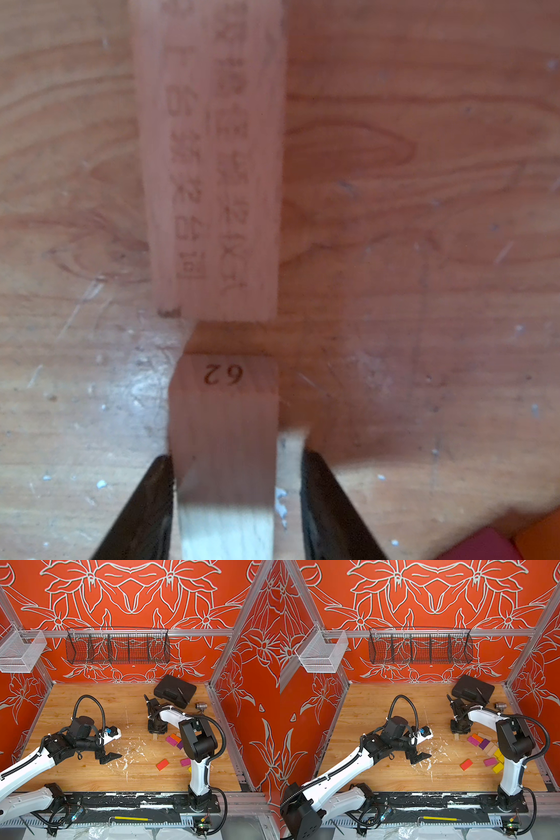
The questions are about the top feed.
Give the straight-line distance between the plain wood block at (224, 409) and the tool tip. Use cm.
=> 3.1cm from the fingertips.
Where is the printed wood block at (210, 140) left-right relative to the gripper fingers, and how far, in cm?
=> Close to 0.6cm to the left.
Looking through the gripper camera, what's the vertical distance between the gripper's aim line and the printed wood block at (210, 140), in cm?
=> Around 8.2cm up, I think.
